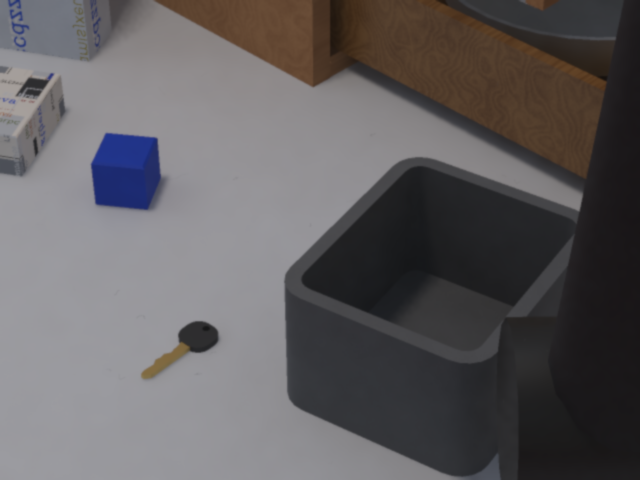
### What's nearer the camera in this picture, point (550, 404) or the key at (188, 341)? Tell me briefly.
Point (550, 404) is nearer.

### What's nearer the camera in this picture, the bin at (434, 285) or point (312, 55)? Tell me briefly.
The bin at (434, 285) is nearer.

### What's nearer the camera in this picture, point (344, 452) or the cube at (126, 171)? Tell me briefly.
Point (344, 452) is nearer.

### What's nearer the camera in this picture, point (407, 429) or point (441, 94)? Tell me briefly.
Point (407, 429) is nearer.

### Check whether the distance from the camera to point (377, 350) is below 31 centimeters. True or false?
false

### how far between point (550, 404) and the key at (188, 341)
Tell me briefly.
That's roughly 28.3 centimeters.

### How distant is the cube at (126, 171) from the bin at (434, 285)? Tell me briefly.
I get 18.3 centimeters.

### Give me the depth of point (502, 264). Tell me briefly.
Depth: 84.9 centimeters.

